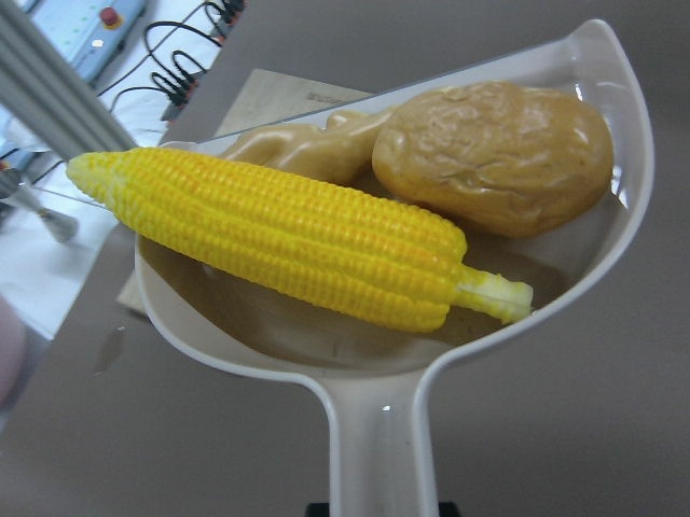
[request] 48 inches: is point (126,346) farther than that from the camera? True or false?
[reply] False.
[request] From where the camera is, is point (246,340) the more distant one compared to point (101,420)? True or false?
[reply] False.
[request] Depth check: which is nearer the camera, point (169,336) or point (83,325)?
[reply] point (169,336)
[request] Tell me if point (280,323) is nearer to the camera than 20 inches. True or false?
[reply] True.
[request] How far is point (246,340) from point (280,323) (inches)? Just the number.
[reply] 0.6
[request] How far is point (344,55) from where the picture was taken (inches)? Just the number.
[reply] 26.4
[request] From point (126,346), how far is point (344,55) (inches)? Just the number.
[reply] 17.9
